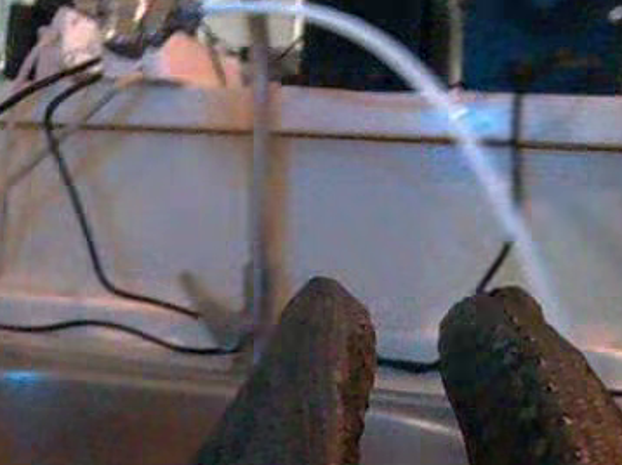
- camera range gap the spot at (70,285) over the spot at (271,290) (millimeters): 112
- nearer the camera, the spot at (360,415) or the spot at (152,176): spot at (360,415)
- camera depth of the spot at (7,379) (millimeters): 569
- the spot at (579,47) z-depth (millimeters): 575
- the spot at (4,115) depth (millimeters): 658
